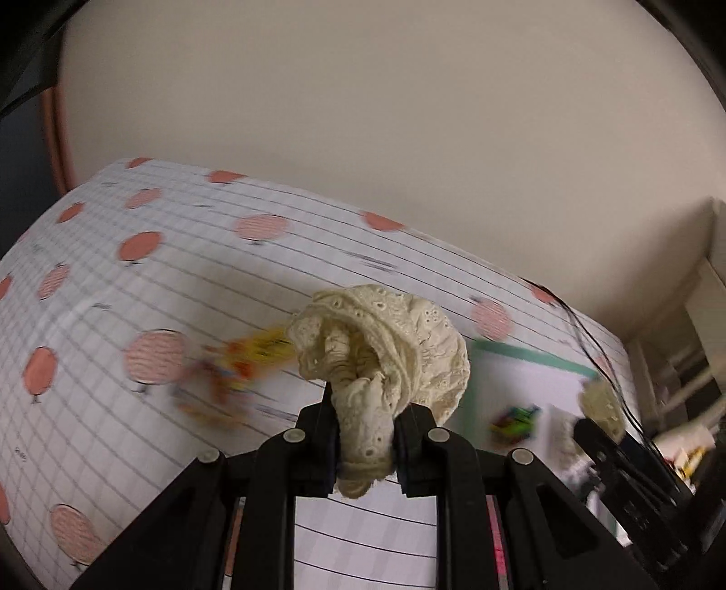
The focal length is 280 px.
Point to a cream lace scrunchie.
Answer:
[381,350]

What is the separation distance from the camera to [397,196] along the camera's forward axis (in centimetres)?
41.8

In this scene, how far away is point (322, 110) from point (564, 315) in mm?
518

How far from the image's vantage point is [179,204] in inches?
13.54

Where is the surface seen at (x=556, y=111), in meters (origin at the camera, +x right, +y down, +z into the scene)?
(0.280, -0.288, 0.245)

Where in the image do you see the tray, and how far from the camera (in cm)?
[536,359], 27.6 cm

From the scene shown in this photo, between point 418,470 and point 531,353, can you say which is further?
point 531,353

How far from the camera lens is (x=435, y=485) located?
64 millimetres

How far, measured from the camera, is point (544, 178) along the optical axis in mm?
324

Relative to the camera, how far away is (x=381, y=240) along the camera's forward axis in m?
0.375

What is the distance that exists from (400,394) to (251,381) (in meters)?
0.147

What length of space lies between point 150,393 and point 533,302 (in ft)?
1.635

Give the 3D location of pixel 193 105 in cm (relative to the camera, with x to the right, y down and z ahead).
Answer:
(-34.7, -42.7, 37.3)

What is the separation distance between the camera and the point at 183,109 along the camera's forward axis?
15.01 inches

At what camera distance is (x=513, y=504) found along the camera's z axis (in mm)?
49

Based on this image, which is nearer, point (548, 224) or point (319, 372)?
point (319, 372)

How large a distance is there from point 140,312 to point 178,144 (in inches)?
18.04

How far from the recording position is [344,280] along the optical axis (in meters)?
0.314

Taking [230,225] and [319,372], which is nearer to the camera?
[319,372]
